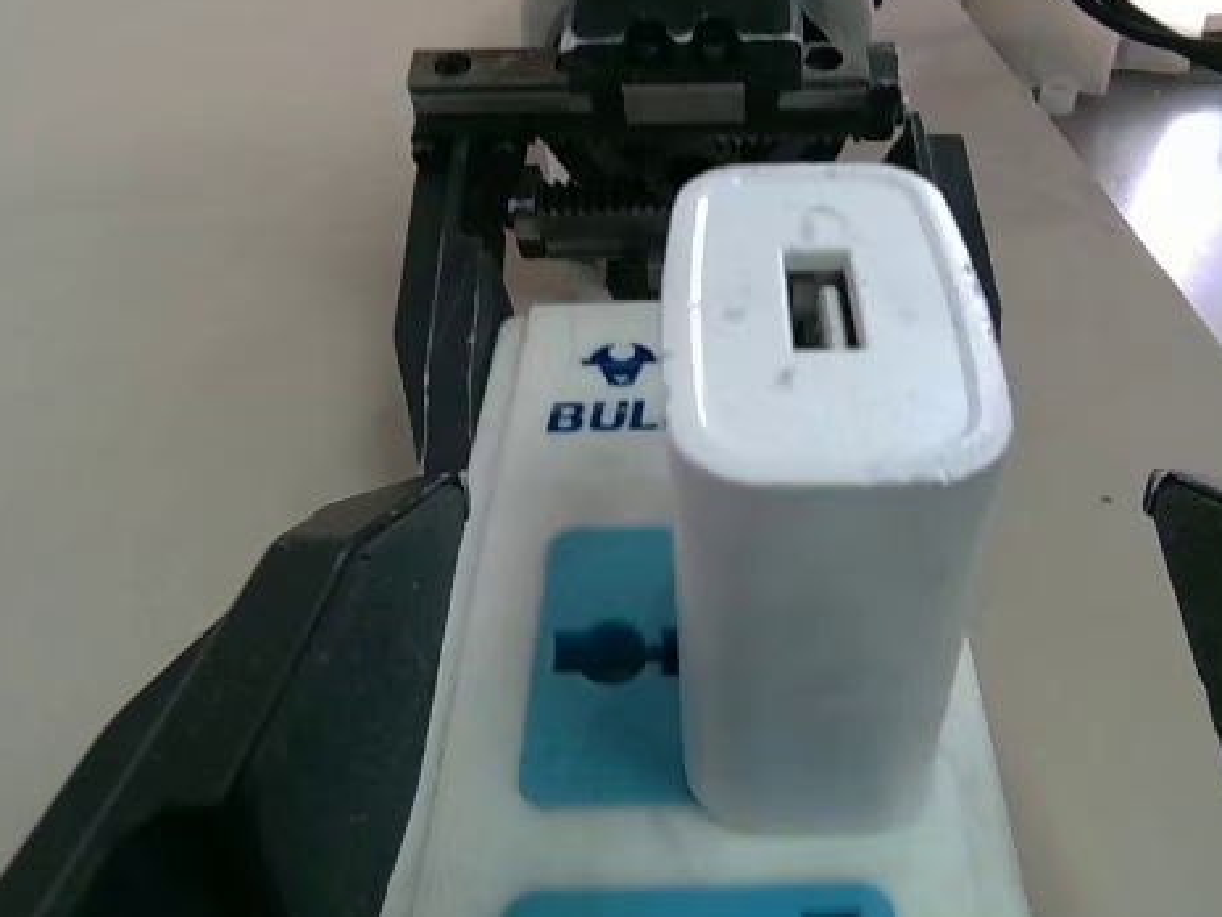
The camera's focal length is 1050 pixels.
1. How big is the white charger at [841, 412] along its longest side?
Roughly 6.4 cm at its longest.
